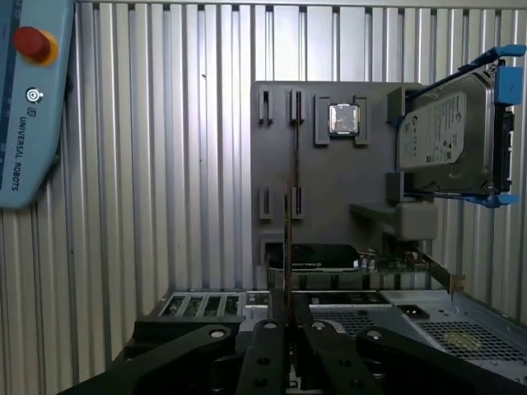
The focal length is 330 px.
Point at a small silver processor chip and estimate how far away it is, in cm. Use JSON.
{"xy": [345, 119], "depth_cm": 36.7}
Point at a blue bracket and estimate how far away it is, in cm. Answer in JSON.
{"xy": [509, 85], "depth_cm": 23.0}
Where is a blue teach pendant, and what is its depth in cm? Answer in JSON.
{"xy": [33, 99], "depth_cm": 33.9}
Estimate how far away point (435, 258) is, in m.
0.403
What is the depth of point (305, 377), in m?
0.102
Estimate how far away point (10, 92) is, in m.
0.338
